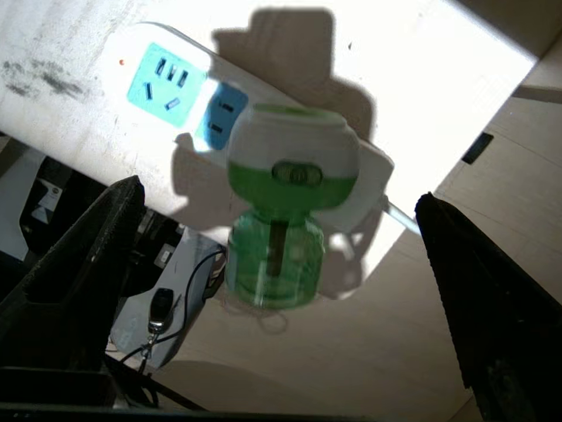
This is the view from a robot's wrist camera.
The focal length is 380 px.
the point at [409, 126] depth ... 25.3 centimeters.
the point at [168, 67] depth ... 21.8 centimeters.
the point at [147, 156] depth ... 25.7 centimeters.
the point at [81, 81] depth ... 23.5 centimeters.
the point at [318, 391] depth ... 132.9 centimeters.
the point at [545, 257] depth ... 122.2 centimeters.
